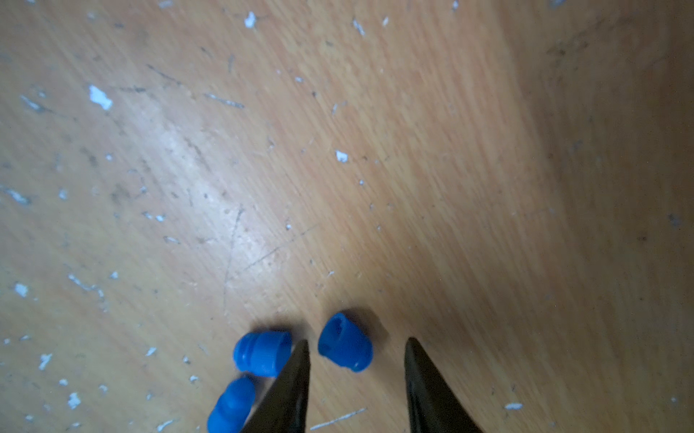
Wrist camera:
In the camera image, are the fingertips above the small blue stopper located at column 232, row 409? yes
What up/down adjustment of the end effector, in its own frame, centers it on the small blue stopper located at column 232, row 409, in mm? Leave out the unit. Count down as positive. +33
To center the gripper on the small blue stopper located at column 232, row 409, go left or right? left
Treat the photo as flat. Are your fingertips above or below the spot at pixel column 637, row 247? below
